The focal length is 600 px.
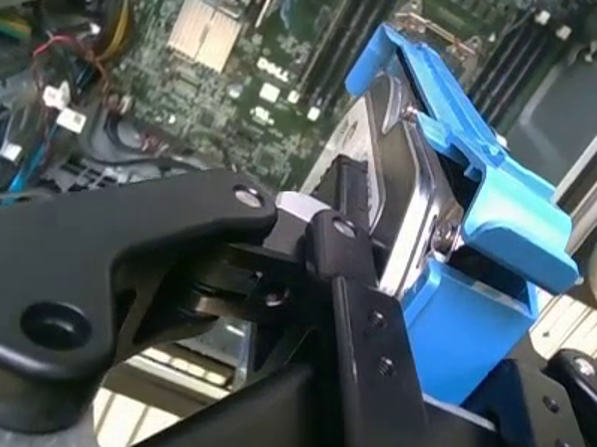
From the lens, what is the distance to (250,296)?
111mm

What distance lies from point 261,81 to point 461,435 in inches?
16.56

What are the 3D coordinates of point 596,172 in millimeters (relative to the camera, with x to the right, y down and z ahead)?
(182, -32, 347)

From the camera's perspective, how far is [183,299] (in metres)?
0.11

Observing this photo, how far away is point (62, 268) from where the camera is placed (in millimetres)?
76

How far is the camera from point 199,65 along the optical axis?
1.564 ft

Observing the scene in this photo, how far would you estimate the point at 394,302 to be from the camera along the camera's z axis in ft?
0.31

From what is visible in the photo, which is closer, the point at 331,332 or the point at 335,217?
the point at 331,332

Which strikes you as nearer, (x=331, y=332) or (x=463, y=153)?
(x=331, y=332)

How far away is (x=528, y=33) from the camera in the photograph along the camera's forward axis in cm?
42.4

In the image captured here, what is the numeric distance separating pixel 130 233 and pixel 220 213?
0.71 inches

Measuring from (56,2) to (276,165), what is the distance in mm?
195

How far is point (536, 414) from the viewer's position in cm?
8.8

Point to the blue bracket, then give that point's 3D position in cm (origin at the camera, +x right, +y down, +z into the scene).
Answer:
(488, 192), at (3.8, -0.6, 11.6)

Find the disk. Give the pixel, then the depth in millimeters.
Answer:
(407, 168), 131 millimeters

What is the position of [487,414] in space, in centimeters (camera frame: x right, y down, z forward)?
(3.3, 3.4, 10.0)

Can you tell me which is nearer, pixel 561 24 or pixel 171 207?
pixel 171 207

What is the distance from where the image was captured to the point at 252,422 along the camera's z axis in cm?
7.5
